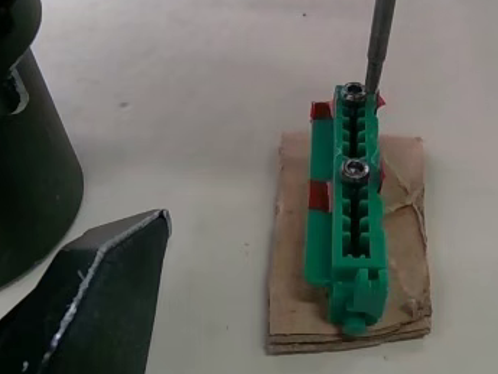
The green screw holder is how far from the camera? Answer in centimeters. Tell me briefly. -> About 9.0 cm from the camera.
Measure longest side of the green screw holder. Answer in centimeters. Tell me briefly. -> Estimated 4.5 cm.
